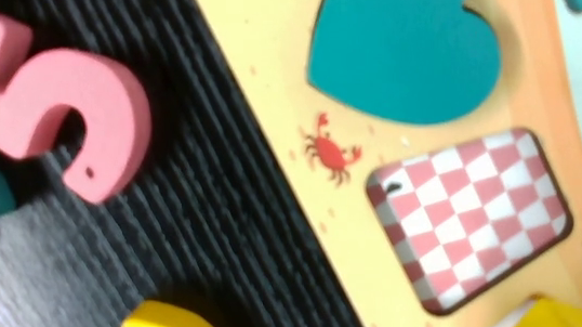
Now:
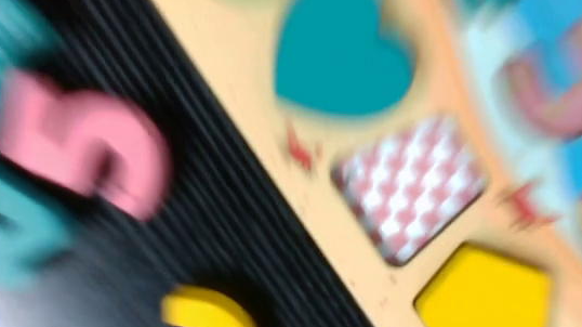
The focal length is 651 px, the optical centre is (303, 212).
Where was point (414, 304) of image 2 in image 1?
out of view
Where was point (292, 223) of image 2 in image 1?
[305, 238]
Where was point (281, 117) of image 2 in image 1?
[314, 95]
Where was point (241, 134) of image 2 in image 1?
[255, 110]
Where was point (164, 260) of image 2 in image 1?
[127, 262]
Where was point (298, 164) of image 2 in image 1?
[325, 161]
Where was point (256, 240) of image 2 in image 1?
[254, 254]
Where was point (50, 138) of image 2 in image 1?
out of view
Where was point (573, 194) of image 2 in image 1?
out of view
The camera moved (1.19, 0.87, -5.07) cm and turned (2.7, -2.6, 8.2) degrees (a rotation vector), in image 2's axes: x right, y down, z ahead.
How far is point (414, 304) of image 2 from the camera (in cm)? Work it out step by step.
Same point in image 1: out of view, so can't triangulate
Depth ≈ 20.1 cm
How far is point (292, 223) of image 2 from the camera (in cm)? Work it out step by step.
Same point in image 1: (305, 238)
Lens distortion: small
With the camera's turn undone = (305, 238) rotated by (-2.7, 2.6, -8.2) degrees = (340, 266)
Disparity in x = 340 - 292 = 48 px
Pixels from centre = 340 - 303 = 37 px
Depth = (focal length * move right - pixels from centre * move ahead) / disparity = (651 * 1.19 - 37 * (-5.07)) / 48 = (774.69 - (-187.59)) / 48 = 962.28 / 48 = 20.0 cm
